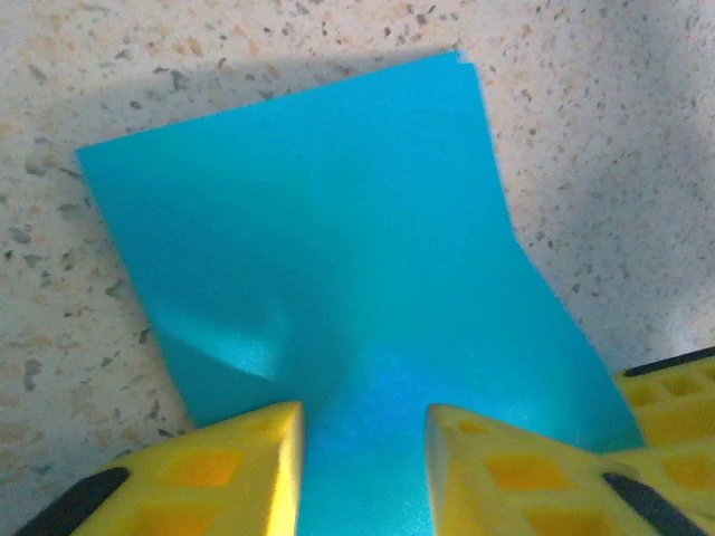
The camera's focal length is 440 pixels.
### Looking from the camera, how much further away is the paper at x=324, y=222 than the surface at x=85, y=54?
0.8 inches

### Say which is more distant from the camera: the surface at x=602, y=466 or the surface at x=702, y=401.
the surface at x=702, y=401

### Seen from the camera, which is farther off, the surface at x=540, y=338 or the surface at x=606, y=338?
the surface at x=606, y=338

### In this picture, how far from the camera is the surface at x=415, y=337?
4.2 inches

### what is distance of the surface at x=556, y=184 to the camera
5.5 inches

### Let me check the distance from the surface at x=702, y=401 to the paper at x=324, y=222.
4.2 inches

### Estimate the real-world distance between the surface at x=540, y=338 and the surface at x=556, y=184.
2.0 inches

